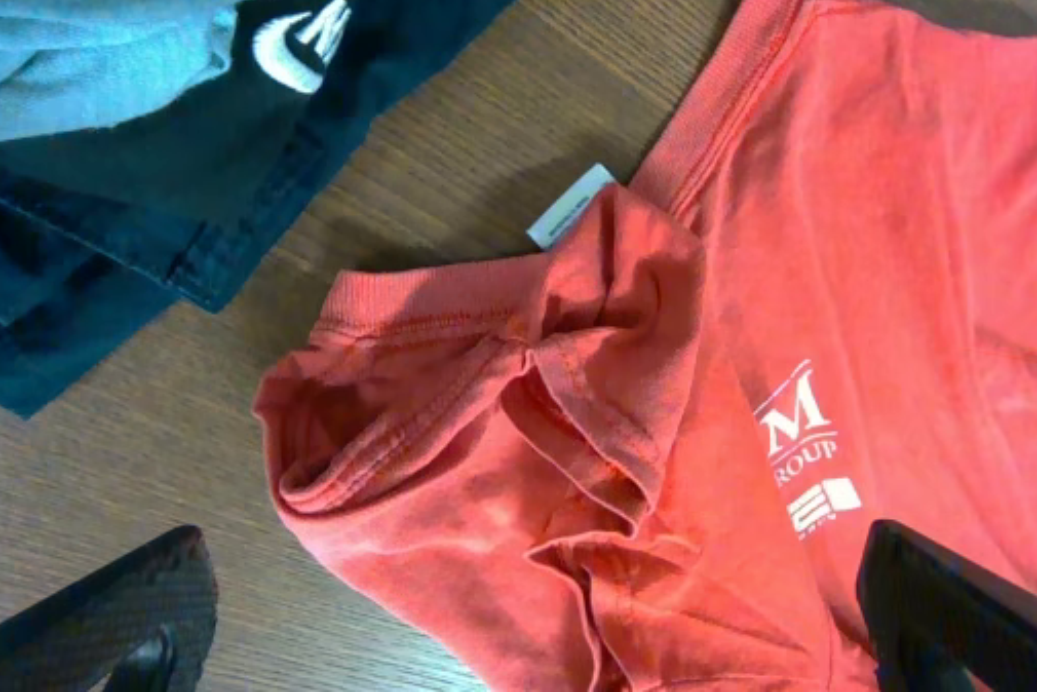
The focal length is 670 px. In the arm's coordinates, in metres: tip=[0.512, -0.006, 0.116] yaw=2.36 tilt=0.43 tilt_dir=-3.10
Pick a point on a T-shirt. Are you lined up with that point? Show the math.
T-shirt: pixel (842, 331)
Spot straight below the gripper: (433, 394)
Offset right in the image ≈ 0.158 m
Offset up in the image ≈ 0.008 m
Image right, in the arm's axes = (cos(yaw), sin(yaw)) = (cos(2.36), sin(2.36)) = (-0.710, 0.704)
Image up, in the arm's axes = (-sin(yaw), cos(yaw)) = (-0.704, -0.710)
Move = offset right * image right + offset up * image up = 0.158 * (-0.710, 0.704) + 0.008 * (-0.704, -0.710) = (-0.118, 0.106) m
New position = tip + move = (0.512, -0.006) + (-0.118, 0.106) = (0.394, 0.100) m
Distance to move = sqrt((-0.118)^2 + 0.106^2) = 0.159 m
Lined up (within 0.02 m)? 0.159 >= 0.02, so no
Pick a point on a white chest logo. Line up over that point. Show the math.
White chest logo: pixel (286, 68)
Spot straight below the gripper: (433, 394)
Offset right in the image ≈ -0.034 m
Offset up in the image ≈ 0.080 m
Image right, in the arm's axes = (cos(yaw), sin(yaw)) = (cos(2.36), sin(2.36)) = (-0.710, 0.704)
Image up, in the arm's axes = (-sin(yaw), cos(yaw)) = (-0.704, -0.710)
Move = offset right * image right + offset up * image up = -0.034 * (-0.710, 0.704) + 0.080 * (-0.704, -0.710) = (-0.032, -0.081) m
New position = tip + move = (0.512, -0.006) + (-0.032, -0.081) = (0.480, -0.087) m
Distance to move = sqrt((-0.032)^2 + (-0.081)^2) = 0.087 m
Lined up to begin with (within 0.02 m)? 0.087 >= 0.02, so no
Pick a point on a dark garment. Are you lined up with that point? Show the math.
Dark garment: pixel (35, 267)
Spot straight below the gripper: (433, 394)
Offset right in the image ≈ -0.093 m
Offset up in the image ≈ 0.036 m
Image right, in the arm's axes = (cos(yaw), sin(yaw)) = (cos(2.36), sin(2.36)) = (-0.710, 0.704)
Image up, in the arm's axes = (-sin(yaw), cos(yaw)) = (-0.704, -0.710)
Move = offset right * image right + offset up * image up = -0.093 * (-0.710, 0.704) + 0.036 * (-0.704, -0.710) = (0.041, -0.091) m
New position = tip + move = (0.512, -0.006) + (0.041, -0.091) = (0.553, -0.097) m
Distance to move = sqrt(0.041^2 + (-0.091)^2) = 0.100 m
Lined up (within 0.02 m)? 0.100 >= 0.02, so no
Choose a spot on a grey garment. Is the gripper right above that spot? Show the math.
Grey garment: pixel (44, 44)
Spot straight below the gripper: (433, 394)
Offset right in the image ≈ -0.072 m
Offset up in the image ≈ 0.077 m
Image right, in the arm's axes = (cos(yaw), sin(yaw)) = (cos(2.36), sin(2.36)) = (-0.710, 0.704)
Image up, in the arm's axes = (-sin(yaw), cos(yaw)) = (-0.704, -0.710)
Move = offset right * image right + offset up * image up = -0.072 * (-0.710, 0.704) + 0.077 * (-0.704, -0.710) = (-0.003, -0.105) m
New position = tip + move = (0.512, -0.006) + (-0.003, -0.105) = (0.509, -0.111) m
Distance to move = sqrt((-0.003)^2 + (-0.105)^2) = 0.105 m
Lined up (within 0.02 m)? 0.105 >= 0.02, so no
